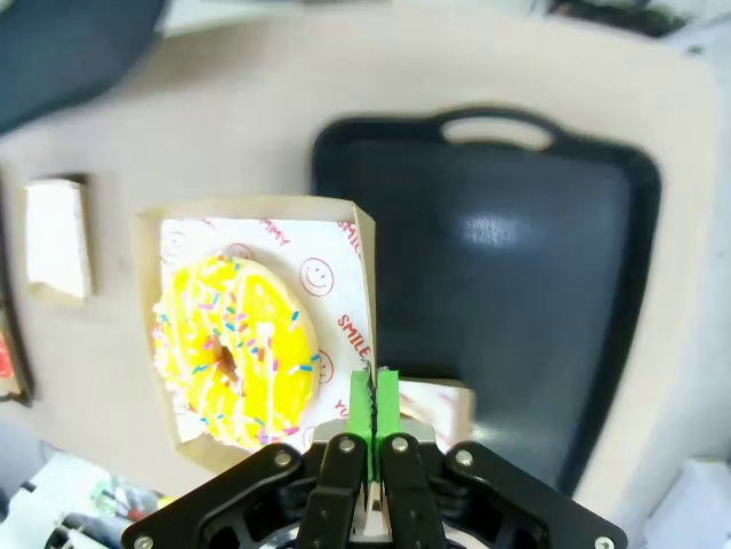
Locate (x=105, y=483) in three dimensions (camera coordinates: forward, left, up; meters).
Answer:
(0.724, 0.588, -0.449)

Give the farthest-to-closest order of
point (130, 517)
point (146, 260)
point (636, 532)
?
point (636, 532)
point (130, 517)
point (146, 260)

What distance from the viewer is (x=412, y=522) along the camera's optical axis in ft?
0.25

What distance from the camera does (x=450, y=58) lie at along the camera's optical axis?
0.29 meters

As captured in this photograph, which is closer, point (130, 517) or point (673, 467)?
point (130, 517)

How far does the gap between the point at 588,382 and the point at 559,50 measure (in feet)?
0.98

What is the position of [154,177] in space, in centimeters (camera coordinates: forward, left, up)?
(36.1, 20.8, 10.4)

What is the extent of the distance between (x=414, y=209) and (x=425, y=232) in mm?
21

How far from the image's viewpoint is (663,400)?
346 mm

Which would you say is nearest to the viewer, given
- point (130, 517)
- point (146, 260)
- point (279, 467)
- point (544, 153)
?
point (279, 467)

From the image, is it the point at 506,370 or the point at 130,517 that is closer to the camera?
the point at 506,370

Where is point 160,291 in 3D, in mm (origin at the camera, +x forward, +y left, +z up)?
(208, 113, -4)

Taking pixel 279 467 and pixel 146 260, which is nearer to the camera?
pixel 279 467

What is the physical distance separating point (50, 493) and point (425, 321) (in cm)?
84.7

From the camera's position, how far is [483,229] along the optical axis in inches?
12.76

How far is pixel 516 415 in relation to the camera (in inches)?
14.52

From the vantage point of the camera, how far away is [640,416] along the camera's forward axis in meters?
0.35

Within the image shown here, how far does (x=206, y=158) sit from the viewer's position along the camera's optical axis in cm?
34.8

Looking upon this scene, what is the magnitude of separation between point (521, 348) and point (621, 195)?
0.527ft

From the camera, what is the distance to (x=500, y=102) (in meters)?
0.30

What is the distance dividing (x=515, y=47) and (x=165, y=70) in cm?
31.8

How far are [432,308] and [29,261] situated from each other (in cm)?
50.9

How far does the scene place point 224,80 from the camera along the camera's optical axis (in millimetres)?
324
